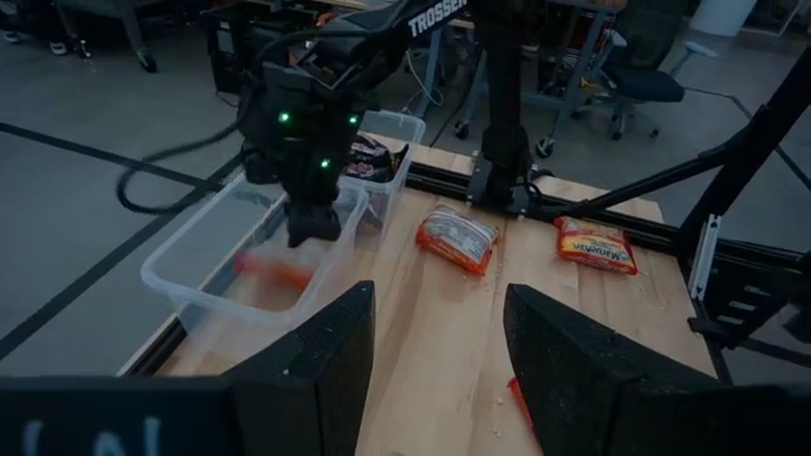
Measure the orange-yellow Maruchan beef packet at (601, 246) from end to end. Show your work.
Real span ~ 12.6 cm
Edge pixels: (558, 236), (631, 253)
Span in pixels = sqrt((631 - 558)**2 + (253 - 236)**2) = 75 px
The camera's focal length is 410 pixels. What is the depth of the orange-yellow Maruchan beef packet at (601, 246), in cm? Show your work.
Distance from the camera = focal length * real span / span in pixels = 410 * 12.6 / 75 = 68.9 cm
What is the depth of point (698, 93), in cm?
436.4
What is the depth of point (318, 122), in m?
0.430
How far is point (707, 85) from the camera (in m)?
4.562
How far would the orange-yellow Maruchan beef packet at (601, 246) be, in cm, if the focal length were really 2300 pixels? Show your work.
Distance from the camera = focal length * real span / span in pixels = 2300 * 12.6 / 75 = 386.4 cm
